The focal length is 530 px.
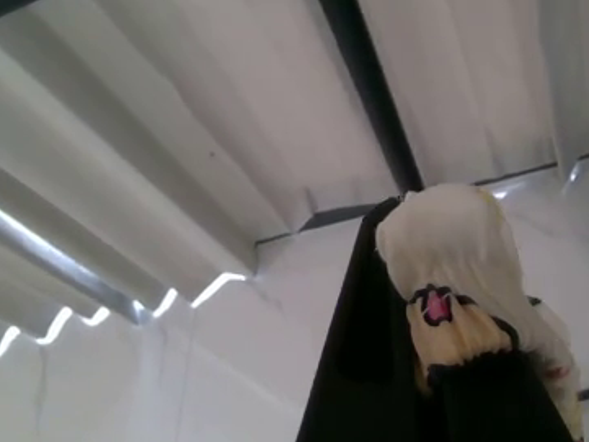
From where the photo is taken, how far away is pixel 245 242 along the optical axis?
159.6 cm

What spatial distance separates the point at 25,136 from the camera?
3.878 feet

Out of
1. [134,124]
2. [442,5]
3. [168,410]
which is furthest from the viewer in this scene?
[168,410]

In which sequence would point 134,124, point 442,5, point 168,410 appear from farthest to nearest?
point 168,410 > point 134,124 > point 442,5

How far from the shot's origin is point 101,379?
1615 mm

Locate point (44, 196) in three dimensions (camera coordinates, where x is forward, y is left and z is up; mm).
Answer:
(1294, 569, 56)

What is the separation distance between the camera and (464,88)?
1.229 meters

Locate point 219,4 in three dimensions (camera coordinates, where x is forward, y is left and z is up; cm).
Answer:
(106.7, 14.3, 42.6)

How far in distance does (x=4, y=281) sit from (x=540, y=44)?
5.187 ft

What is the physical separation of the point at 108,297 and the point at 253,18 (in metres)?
0.958

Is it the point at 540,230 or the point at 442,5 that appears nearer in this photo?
the point at 442,5

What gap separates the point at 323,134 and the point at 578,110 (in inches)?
24.84

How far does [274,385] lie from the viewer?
137.3cm

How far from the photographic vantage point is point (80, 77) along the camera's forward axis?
1.153 metres

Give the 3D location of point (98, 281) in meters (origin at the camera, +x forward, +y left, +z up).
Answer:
(1.576, 0.549, -0.173)

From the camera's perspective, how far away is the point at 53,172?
4.107ft

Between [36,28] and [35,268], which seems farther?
[35,268]

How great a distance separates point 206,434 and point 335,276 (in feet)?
1.721

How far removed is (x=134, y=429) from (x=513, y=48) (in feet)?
4.453

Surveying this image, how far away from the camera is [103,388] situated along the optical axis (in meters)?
1.590

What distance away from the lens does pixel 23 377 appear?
1.744m

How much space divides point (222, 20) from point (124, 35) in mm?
199

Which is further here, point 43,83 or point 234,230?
point 234,230
